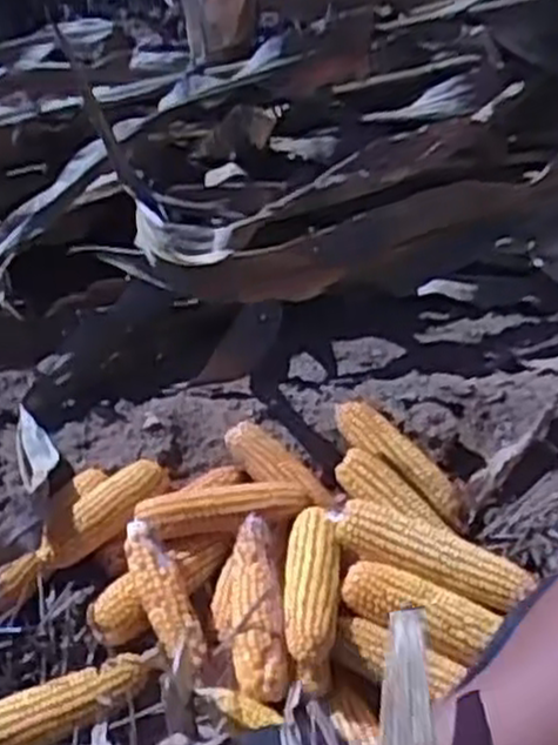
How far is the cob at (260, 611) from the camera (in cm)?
85.4
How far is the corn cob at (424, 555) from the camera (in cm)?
86.0
